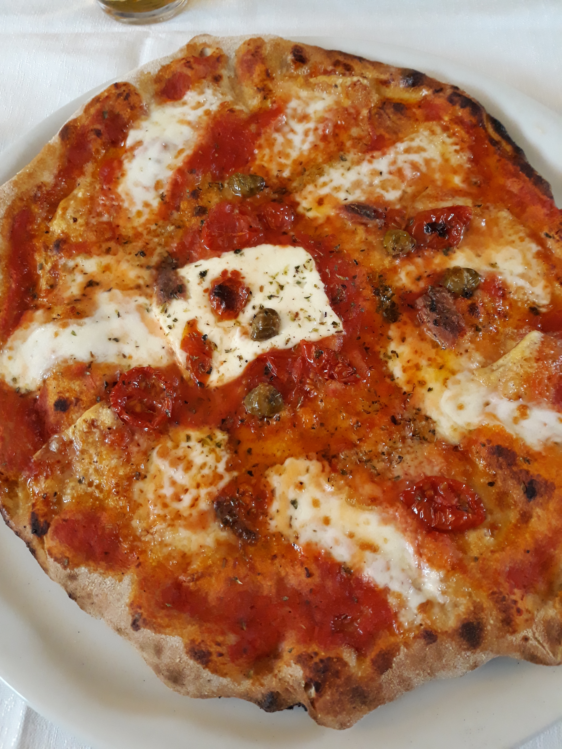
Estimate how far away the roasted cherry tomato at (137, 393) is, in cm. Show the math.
Endpoints: (144, 366), (144, 427)
True size ~ 2.3 cm
Apparent size = 427 - 366 = 61 px
Focal length ~ 580 px
Distance = focal length * true size / apparent size = 580 * 2.3 / 61 = 21.9 cm
